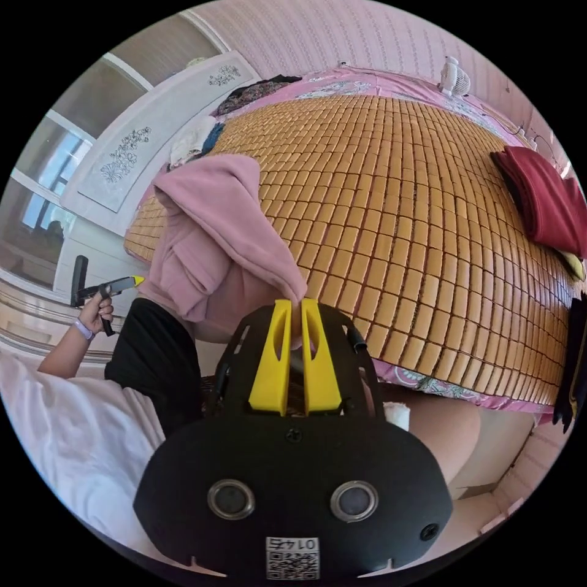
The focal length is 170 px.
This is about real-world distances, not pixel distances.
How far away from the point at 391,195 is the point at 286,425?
0.907 feet

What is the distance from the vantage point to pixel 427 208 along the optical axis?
0.176m

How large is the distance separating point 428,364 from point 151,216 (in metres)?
0.846

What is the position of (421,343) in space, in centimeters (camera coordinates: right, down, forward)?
(13.9, 5.3, 15.0)

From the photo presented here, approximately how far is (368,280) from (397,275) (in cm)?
3.5

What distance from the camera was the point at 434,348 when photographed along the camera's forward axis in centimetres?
14.3

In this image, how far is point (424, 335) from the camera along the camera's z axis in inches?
5.93

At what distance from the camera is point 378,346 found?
0.168 metres

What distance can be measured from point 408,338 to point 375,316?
4.6cm

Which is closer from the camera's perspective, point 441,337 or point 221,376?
point 221,376

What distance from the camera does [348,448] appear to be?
0.038 meters

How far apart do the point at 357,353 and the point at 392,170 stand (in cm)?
28.8

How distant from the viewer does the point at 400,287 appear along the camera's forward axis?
17.1cm

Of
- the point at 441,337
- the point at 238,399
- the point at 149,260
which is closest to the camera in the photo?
the point at 238,399

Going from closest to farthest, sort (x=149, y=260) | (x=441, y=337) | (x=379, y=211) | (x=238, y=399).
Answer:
1. (x=238, y=399)
2. (x=441, y=337)
3. (x=379, y=211)
4. (x=149, y=260)

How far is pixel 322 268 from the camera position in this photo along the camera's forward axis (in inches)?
8.20

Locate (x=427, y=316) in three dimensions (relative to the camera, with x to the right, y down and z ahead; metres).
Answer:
(0.147, 0.024, 0.153)

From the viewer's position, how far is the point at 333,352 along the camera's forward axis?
76 millimetres

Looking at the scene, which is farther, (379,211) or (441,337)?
(379,211)

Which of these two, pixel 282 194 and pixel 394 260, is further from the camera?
pixel 282 194

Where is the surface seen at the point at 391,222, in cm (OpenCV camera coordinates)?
(12.5, -9.2, 19.1)

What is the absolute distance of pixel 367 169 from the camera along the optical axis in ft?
0.726

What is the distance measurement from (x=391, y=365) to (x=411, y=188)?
24.5 cm
